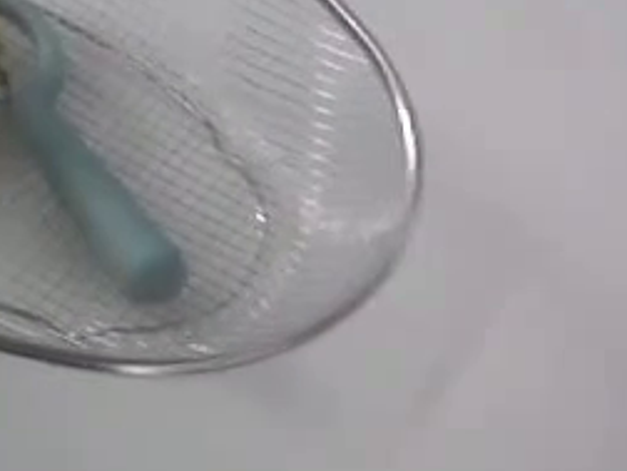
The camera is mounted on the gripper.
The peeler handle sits 0.422 meters from the camera.
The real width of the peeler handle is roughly 0.021 meters.
